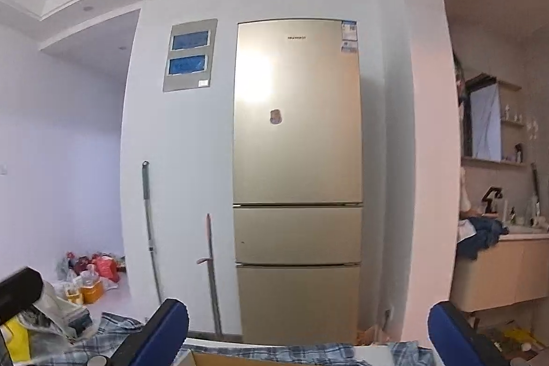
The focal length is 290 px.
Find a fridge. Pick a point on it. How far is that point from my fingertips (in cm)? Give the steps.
Where the fingertips would meet: pixel (308, 298), depth: about 12.9 cm
Fridge: pixel (297, 104), depth: about 109.3 cm
Forward = object depth - fingertip depth = 109.3 - 12.9 = 96.4 cm
Right of the fingertips: about -3.3 cm
Down from the fingertips: about -49.9 cm
Total distance = sqrt(forward^2 + right^2 + down^2) = sqrt(96.4^2 + (-3.3)^2 + (-49.9)^2) = 108.6 cm
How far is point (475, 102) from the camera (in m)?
1.69
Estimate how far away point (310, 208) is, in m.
1.15
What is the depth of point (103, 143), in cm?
275.4
